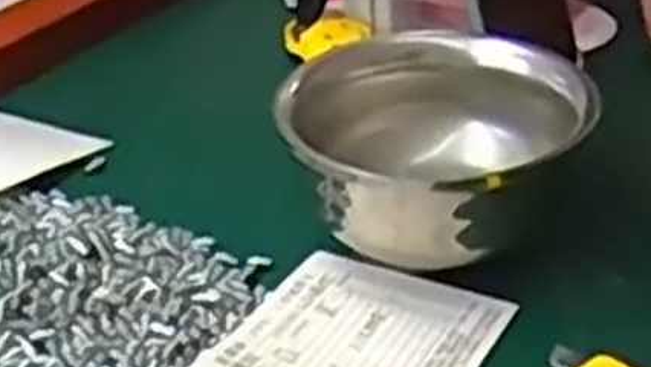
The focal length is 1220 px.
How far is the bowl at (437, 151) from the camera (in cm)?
50.4
